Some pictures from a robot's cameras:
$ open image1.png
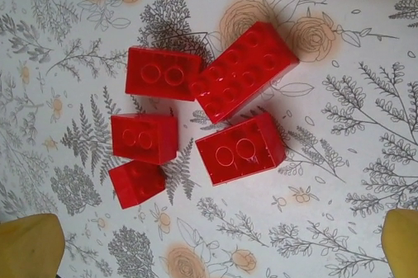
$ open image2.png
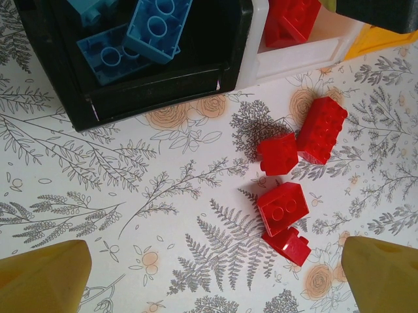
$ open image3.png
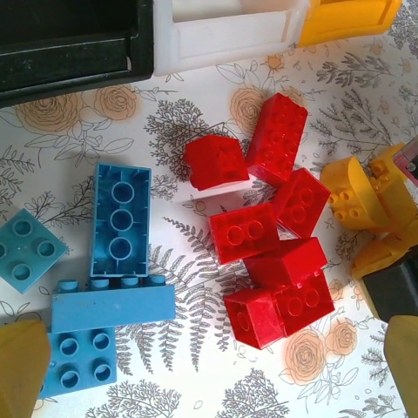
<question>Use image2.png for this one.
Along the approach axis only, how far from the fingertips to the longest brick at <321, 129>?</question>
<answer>6.6 inches</answer>
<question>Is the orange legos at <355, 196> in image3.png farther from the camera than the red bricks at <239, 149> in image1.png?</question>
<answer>yes</answer>
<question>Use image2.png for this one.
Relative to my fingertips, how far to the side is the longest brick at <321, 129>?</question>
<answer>4.2 inches to the right</answer>
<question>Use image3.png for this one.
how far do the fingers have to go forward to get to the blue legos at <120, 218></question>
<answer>4.2 inches</answer>
